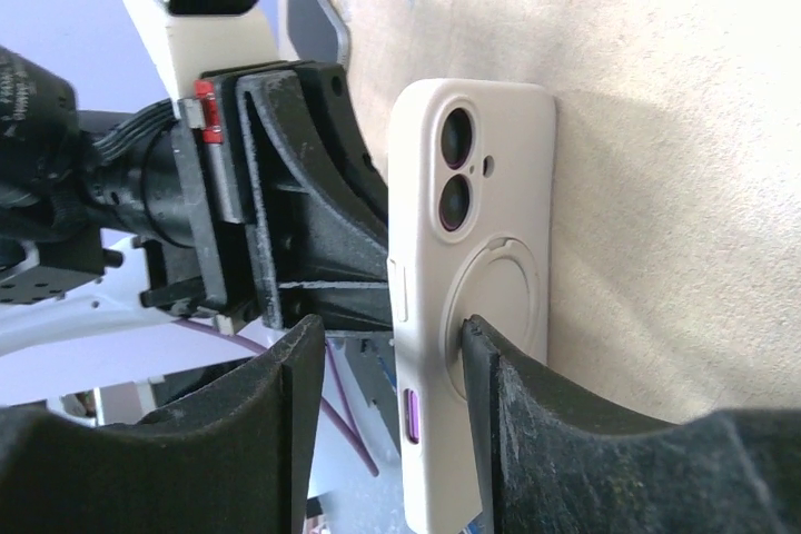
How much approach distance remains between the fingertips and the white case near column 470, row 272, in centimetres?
Something like 0.8 centimetres.

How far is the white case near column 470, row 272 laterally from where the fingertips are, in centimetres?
It comes to 2.3 centimetres right.

